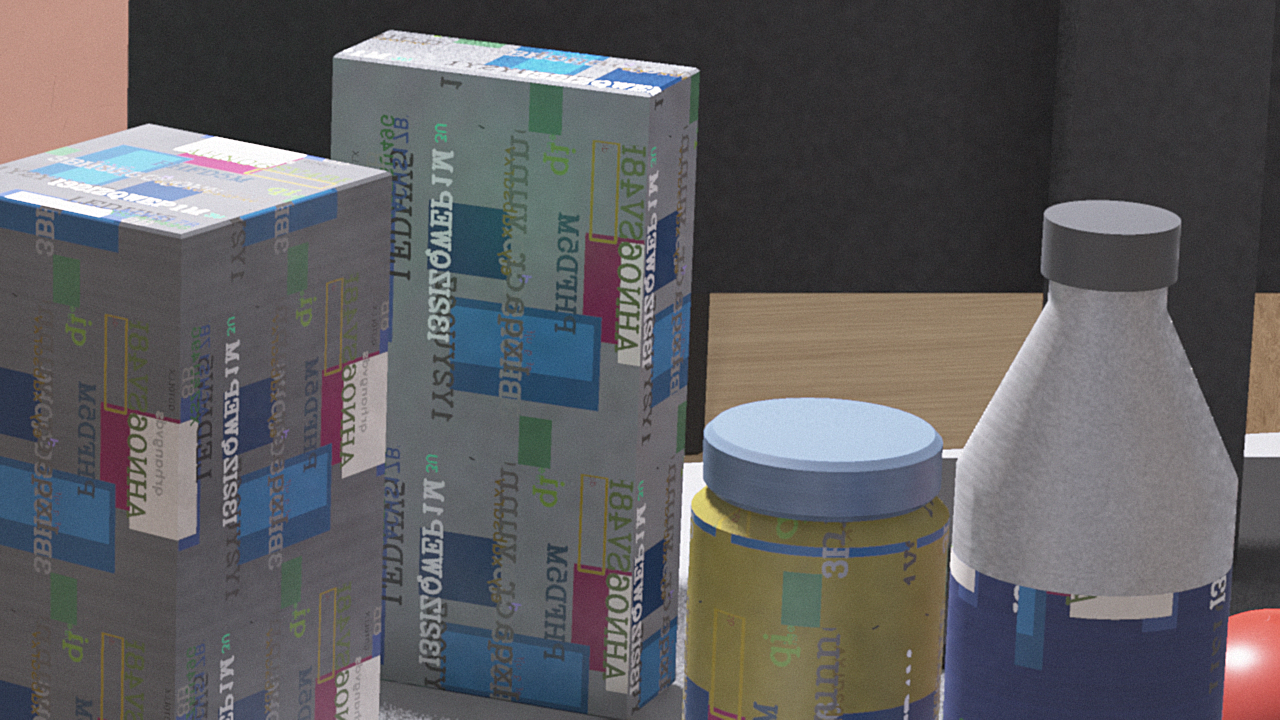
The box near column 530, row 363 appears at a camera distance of 1.4 meters.
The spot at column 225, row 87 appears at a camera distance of 1.5 meters.
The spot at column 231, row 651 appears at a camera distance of 1.2 meters.
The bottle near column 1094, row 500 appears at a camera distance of 1.2 meters.
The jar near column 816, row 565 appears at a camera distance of 1.3 meters.
